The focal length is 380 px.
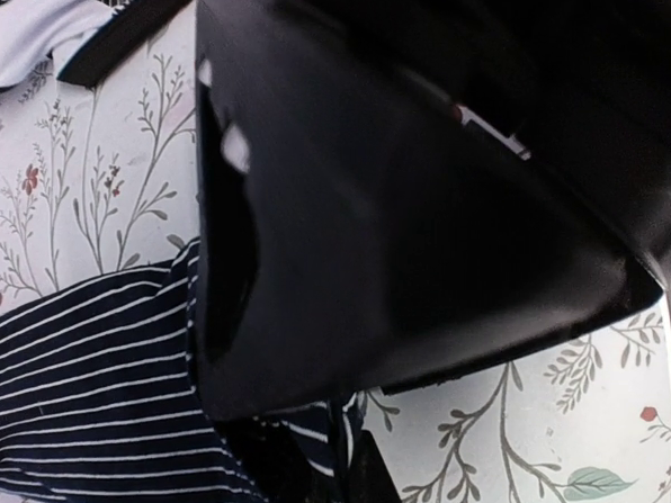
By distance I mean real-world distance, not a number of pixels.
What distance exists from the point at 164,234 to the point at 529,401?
0.448 feet

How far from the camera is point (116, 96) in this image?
136 mm

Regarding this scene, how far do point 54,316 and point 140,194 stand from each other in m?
0.067

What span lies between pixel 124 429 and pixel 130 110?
12.6 centimetres

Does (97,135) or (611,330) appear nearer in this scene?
(611,330)

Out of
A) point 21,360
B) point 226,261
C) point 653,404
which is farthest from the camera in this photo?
point 21,360

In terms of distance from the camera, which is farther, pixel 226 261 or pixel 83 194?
pixel 83 194

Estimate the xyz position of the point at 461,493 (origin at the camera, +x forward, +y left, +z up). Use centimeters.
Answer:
(10.8, -4.2, -8.2)

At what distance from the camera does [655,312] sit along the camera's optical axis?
103 millimetres

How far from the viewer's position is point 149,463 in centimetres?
12.0

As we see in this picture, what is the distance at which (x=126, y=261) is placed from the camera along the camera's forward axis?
129 millimetres

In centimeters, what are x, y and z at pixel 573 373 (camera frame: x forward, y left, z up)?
(10.6, -7.9, -4.0)

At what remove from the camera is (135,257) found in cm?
12.8

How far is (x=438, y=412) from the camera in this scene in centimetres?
11.1

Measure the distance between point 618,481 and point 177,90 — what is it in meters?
0.226

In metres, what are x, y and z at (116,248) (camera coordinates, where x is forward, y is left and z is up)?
(0.130, 0.083, 0.001)

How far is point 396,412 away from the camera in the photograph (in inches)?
4.44

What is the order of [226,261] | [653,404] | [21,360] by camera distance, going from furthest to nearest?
[21,360]
[653,404]
[226,261]

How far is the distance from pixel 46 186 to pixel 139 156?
5.6 centimetres

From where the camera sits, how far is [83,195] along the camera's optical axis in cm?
13.4

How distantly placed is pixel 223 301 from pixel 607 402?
0.417 feet

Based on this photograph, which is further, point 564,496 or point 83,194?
point 83,194

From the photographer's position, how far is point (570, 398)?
10.5 centimetres
